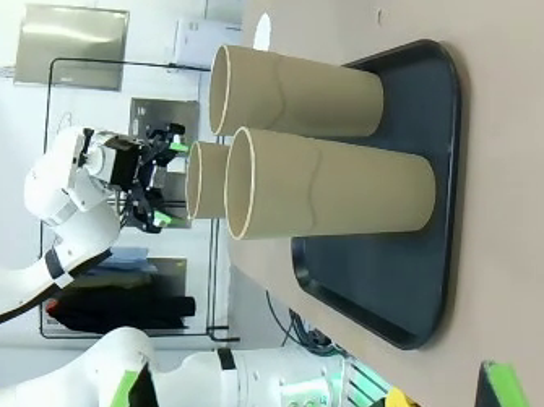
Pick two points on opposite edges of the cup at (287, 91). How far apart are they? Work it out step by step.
Physical size: about 16.5 cm
Edge pixels: (210, 89), (382, 94)
Apparent size = sqrt((382 - 210)^2 + (94 - 89)^2) = 172 px
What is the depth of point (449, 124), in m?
0.456
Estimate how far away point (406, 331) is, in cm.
50.4
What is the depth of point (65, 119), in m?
3.968
